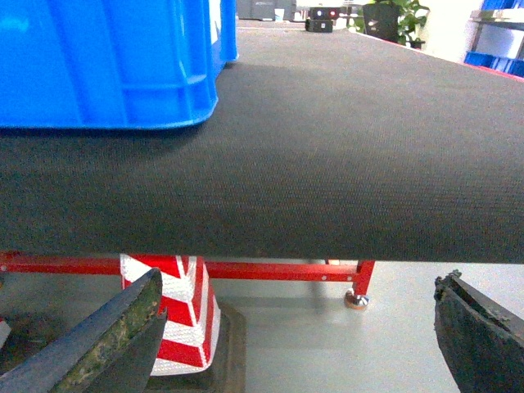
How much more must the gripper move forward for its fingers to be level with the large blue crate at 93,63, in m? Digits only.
0.118
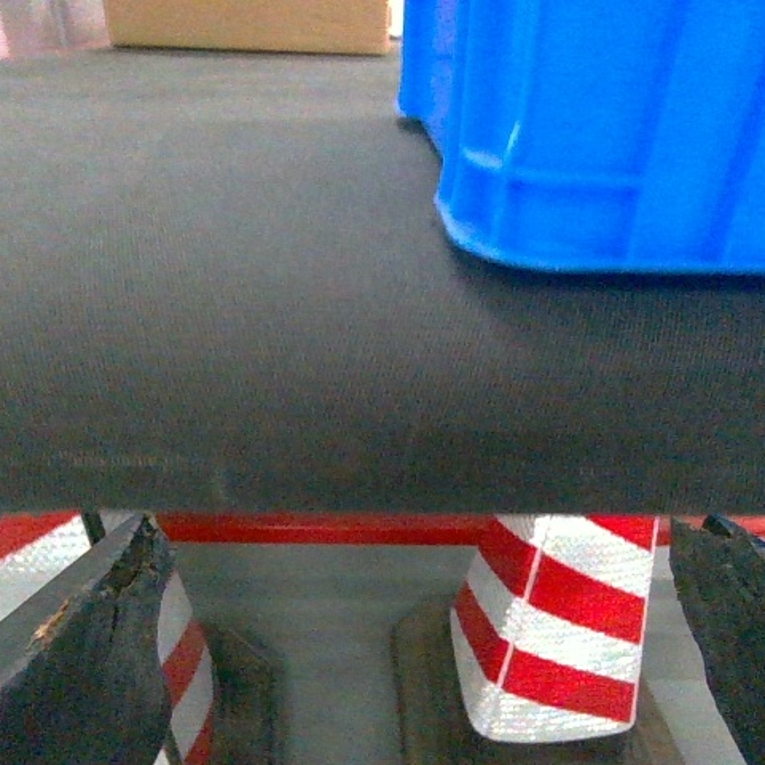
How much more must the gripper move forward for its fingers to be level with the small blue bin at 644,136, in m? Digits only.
0.103
